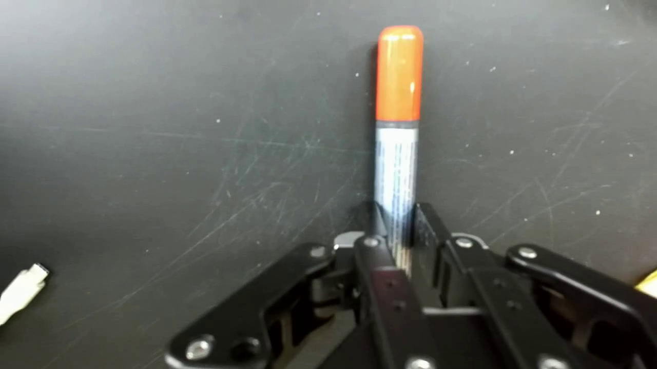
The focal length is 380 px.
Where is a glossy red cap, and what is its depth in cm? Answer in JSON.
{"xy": [400, 77], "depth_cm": 15.1}
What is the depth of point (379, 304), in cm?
9.0
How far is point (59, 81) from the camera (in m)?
0.164
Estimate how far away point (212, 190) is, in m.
0.178
